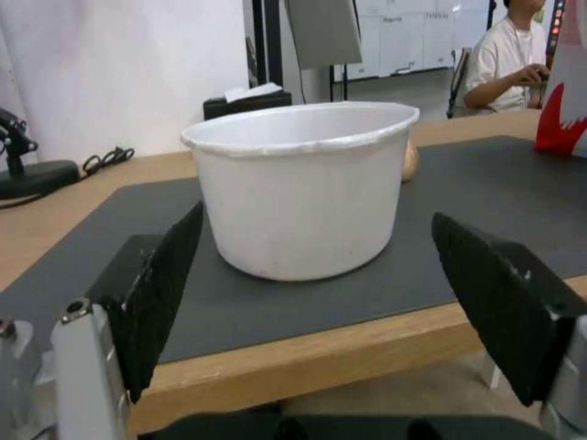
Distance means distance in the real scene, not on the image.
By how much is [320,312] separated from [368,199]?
81 mm

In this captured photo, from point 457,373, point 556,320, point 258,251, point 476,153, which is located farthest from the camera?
point 457,373

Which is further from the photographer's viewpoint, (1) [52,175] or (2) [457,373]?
(2) [457,373]

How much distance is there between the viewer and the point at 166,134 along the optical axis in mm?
775

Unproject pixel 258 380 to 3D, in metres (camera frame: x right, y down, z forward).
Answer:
(-0.023, 0.080, 0.197)

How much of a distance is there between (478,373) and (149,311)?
54.52 inches

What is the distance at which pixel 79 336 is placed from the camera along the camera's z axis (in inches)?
2.74

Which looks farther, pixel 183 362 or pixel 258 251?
pixel 258 251

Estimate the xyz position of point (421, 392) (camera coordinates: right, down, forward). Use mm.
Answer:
(478, 481, 1103)

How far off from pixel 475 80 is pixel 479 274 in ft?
7.050

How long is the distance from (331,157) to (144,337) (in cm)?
16.2

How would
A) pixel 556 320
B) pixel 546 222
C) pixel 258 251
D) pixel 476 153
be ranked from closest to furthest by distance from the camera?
pixel 556 320 → pixel 258 251 → pixel 546 222 → pixel 476 153

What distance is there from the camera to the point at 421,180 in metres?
0.458

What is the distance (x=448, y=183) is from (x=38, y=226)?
598 mm

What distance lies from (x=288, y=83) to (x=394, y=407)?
7.459 feet

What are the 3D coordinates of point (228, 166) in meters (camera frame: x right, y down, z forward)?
(-0.049, -0.031, 0.225)

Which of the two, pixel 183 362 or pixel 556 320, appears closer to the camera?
pixel 556 320

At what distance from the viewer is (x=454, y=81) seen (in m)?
2.068

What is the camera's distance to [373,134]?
21.9 cm

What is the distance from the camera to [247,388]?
19.8cm

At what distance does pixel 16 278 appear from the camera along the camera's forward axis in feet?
0.966

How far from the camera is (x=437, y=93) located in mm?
3097

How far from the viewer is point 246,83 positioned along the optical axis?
0.776 metres
